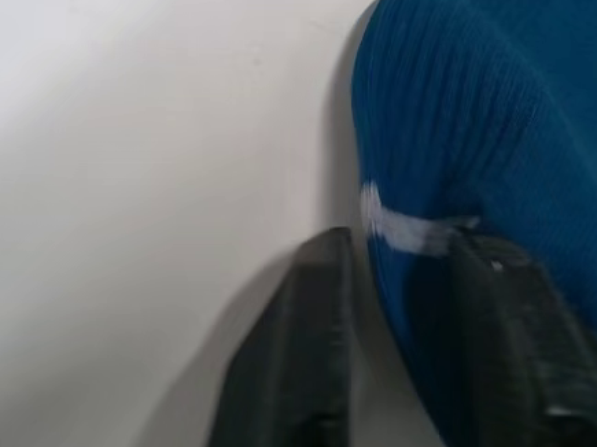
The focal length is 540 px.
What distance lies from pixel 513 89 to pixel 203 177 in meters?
0.061

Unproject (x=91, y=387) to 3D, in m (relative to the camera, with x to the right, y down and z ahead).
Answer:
(-0.030, 0.024, 0.084)

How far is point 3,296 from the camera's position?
0.084 m

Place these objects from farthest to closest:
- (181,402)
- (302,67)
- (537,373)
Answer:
(302,67) → (181,402) → (537,373)

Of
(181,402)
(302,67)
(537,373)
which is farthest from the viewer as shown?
(302,67)

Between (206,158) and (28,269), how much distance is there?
33 mm

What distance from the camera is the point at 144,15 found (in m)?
0.100

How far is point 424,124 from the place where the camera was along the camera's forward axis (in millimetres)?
98

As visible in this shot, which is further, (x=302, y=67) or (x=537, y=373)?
(x=302, y=67)

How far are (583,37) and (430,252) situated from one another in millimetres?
86

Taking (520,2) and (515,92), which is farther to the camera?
(520,2)

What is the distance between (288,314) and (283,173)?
3.7 cm

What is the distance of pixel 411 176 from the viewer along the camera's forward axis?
0.316 ft

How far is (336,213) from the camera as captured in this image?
0.104 metres

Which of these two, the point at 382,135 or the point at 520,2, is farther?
the point at 520,2

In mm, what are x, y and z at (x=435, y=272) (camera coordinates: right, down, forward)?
(23, 8, 92)

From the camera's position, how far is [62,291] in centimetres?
8.6

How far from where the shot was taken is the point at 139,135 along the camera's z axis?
95 millimetres

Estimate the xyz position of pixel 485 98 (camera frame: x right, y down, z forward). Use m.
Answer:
(0.036, -0.024, 0.100)

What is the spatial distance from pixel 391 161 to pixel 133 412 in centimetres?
5.8

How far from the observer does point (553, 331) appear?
6.4 cm

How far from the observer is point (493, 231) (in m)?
0.095
